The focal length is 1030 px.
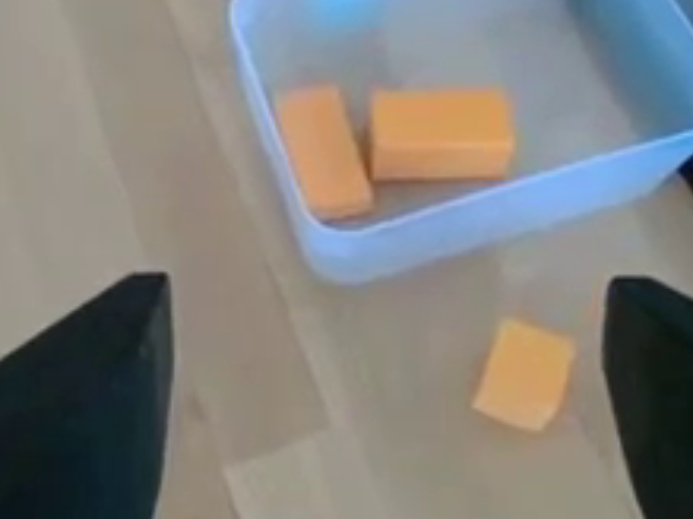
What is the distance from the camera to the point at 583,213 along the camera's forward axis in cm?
46.7

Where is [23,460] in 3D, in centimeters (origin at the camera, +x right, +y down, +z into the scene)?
(-2.2, 1.4, 7.1)

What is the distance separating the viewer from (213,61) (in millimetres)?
497

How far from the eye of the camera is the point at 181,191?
18.29 inches

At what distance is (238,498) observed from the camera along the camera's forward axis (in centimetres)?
40.9

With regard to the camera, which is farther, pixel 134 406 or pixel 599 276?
pixel 599 276

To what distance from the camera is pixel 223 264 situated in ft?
1.478

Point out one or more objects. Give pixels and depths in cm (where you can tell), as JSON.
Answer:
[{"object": "clear bin", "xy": [590, 74]}, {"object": "loose orange block", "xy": [523, 375], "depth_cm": 40.9}]

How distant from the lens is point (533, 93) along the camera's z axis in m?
0.496

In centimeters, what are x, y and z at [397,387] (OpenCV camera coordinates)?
(2.0, 5.2, 43.3)

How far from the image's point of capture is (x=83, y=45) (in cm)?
49.5

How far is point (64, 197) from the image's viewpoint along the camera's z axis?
18.03 inches

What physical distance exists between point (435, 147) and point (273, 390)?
0.416 ft

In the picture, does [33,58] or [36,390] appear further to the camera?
[33,58]

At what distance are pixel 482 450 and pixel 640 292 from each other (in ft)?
1.081

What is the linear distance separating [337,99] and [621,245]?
143mm

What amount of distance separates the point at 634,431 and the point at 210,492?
32.7cm

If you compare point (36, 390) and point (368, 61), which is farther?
point (368, 61)
